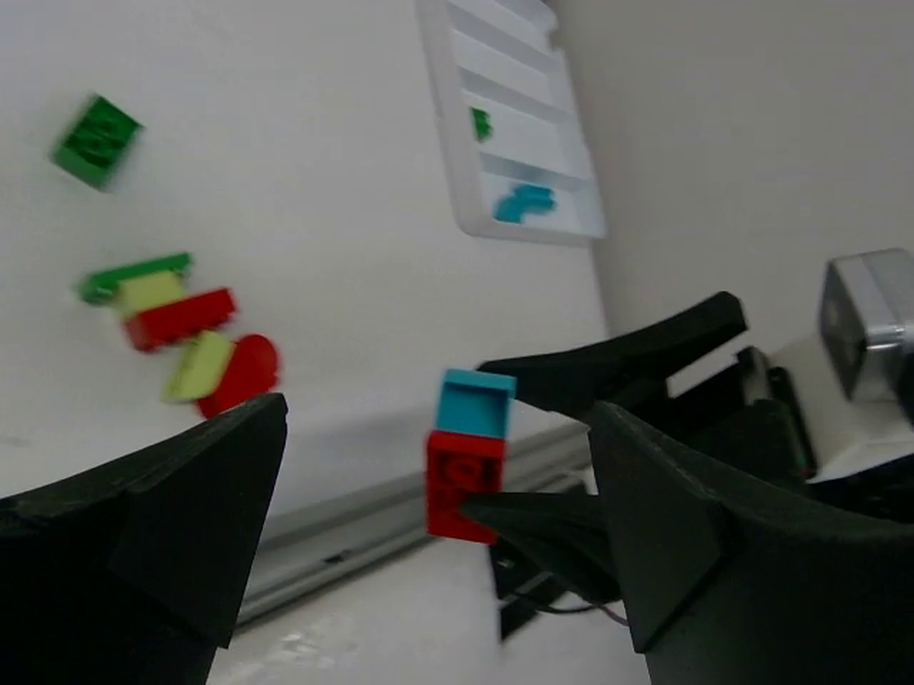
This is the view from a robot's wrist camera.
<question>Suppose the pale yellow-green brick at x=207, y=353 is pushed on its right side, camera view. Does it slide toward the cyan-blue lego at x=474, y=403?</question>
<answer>no</answer>
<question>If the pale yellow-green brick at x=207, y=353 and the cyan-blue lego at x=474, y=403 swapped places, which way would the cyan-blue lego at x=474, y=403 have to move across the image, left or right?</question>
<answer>left</answer>
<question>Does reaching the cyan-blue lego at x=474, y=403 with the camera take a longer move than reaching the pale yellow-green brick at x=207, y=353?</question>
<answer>no</answer>
